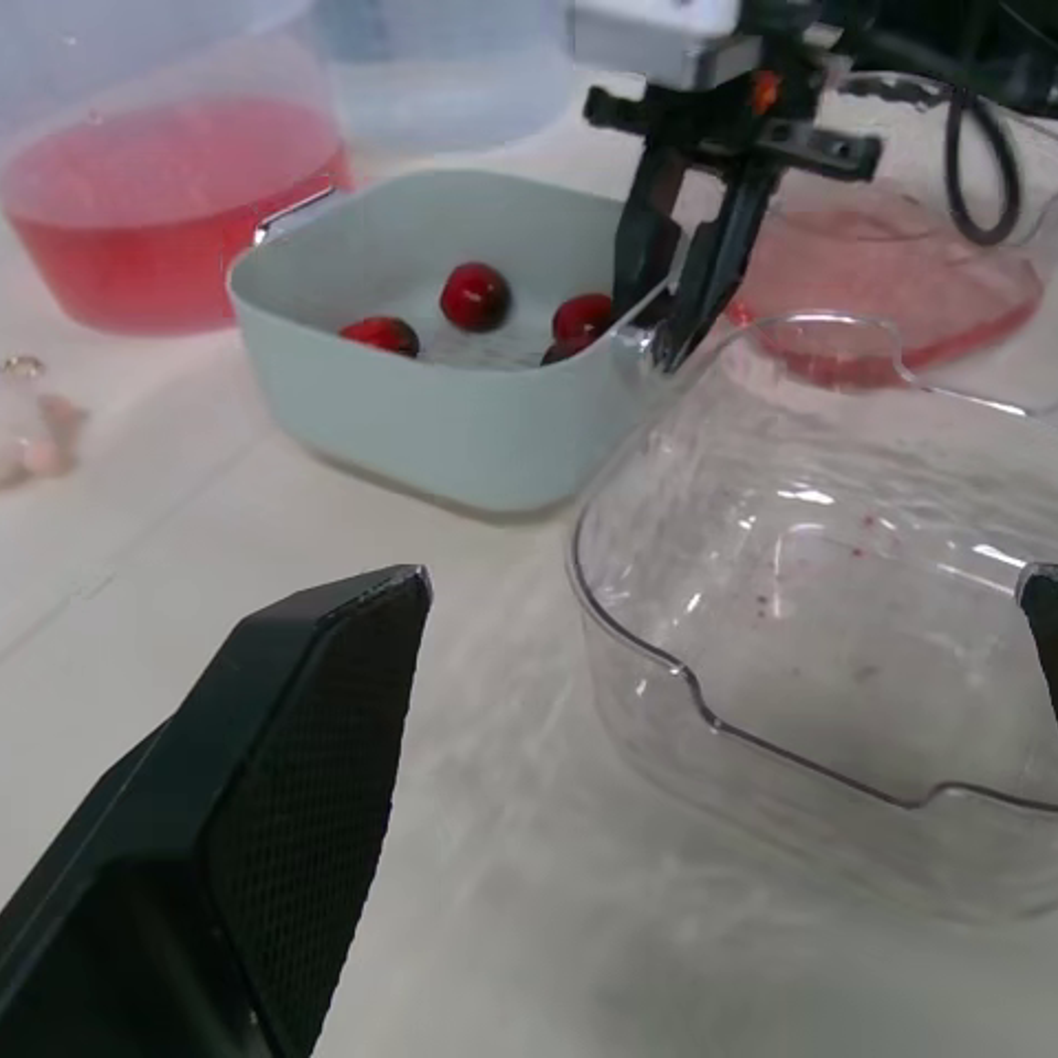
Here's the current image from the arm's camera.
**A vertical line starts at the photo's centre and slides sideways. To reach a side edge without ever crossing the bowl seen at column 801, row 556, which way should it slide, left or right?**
left

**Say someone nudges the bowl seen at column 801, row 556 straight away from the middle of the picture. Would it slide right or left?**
right

